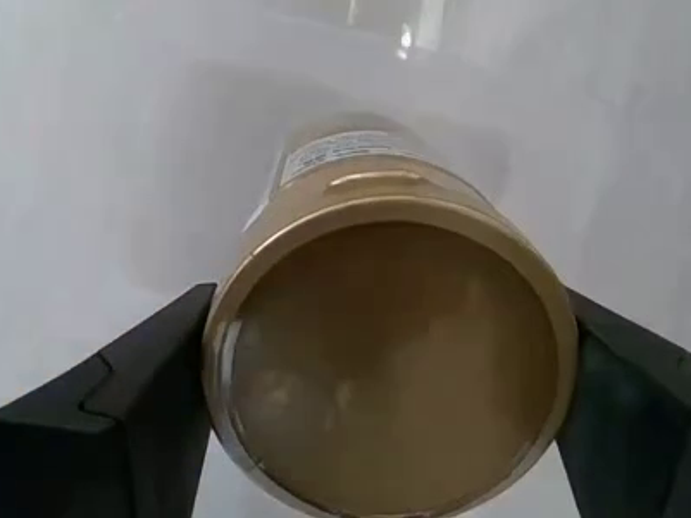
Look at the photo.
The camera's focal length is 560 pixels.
What is the fingertip distance to the tan lid at <388, 367> (millimetres)? Reply in plain English.
=> Straight-line range from the fingertips to the tan lid at <388, 367>: 20 millimetres.
